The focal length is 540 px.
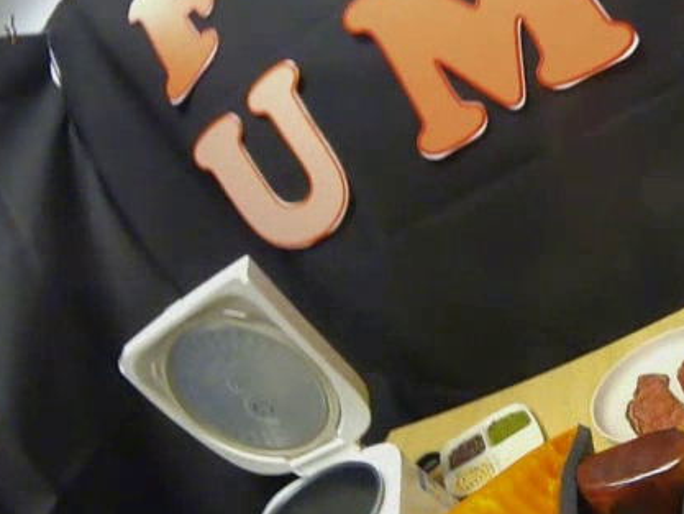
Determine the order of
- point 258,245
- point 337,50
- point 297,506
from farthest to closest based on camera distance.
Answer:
point 258,245
point 337,50
point 297,506

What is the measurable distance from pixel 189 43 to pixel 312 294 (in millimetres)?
614

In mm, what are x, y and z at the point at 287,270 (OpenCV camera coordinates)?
(-113, 31, 1080)

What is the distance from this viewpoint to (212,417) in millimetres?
642

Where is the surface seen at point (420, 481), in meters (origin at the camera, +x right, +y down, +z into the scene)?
(0.053, 0.253, 0.492)

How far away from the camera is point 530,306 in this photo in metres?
0.864

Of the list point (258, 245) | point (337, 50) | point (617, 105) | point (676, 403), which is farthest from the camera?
point (258, 245)

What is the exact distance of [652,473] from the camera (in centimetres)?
9.2

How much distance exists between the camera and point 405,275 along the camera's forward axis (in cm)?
95.1

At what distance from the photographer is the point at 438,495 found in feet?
1.598

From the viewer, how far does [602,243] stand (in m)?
0.758

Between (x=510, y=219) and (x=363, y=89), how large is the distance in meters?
0.343

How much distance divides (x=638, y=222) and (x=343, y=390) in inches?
20.79

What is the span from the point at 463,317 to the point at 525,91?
46.3 cm

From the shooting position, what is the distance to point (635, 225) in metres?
0.722

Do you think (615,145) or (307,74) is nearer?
(615,145)

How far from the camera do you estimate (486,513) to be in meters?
0.104

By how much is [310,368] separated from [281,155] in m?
0.506

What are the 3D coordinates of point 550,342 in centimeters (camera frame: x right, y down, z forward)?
(36.0, 17.7, 88.2)

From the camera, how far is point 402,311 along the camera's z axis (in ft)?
3.258

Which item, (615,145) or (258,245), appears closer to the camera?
(615,145)

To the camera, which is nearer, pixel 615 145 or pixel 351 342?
pixel 615 145

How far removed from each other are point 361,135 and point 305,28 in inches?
9.23
